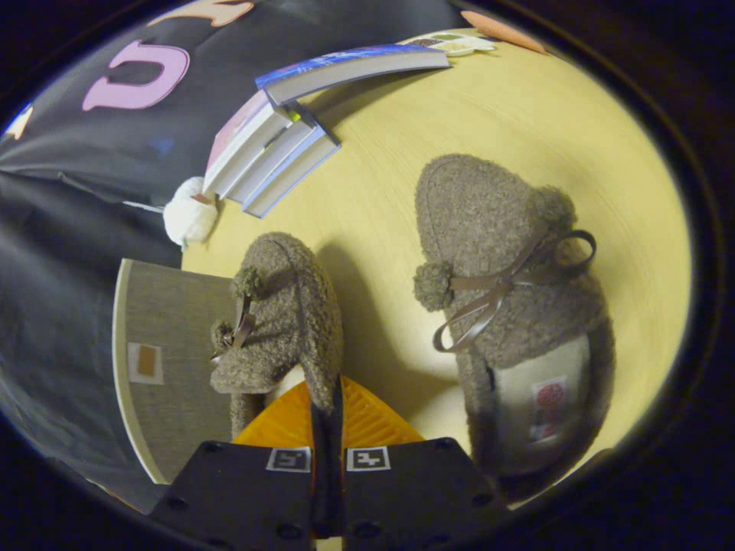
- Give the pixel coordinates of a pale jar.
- This image doesn't seem to have a pale jar in it.
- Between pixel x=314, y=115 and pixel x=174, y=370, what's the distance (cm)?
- About 45.4 cm.
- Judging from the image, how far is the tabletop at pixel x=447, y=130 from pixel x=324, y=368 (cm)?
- I get 25.3 cm.
